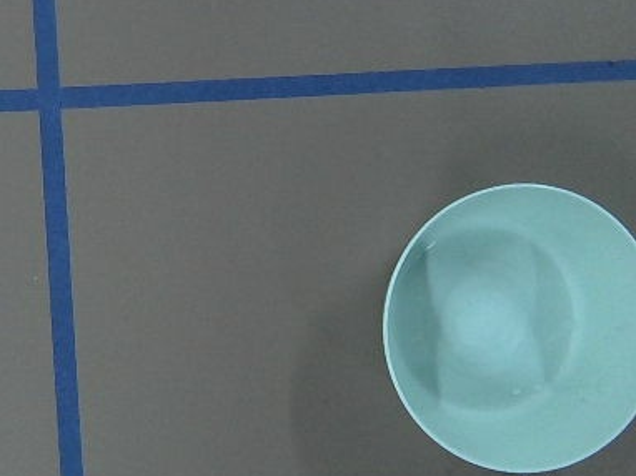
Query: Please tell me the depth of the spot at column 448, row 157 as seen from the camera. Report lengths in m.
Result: 0.381 m
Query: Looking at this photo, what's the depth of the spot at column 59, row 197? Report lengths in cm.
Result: 34.9 cm
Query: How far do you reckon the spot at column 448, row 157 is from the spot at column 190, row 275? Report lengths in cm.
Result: 13.6 cm
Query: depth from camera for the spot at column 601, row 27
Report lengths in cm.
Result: 39.4 cm
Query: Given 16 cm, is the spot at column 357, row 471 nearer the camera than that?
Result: Nope
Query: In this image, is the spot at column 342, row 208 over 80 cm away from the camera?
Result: Nope
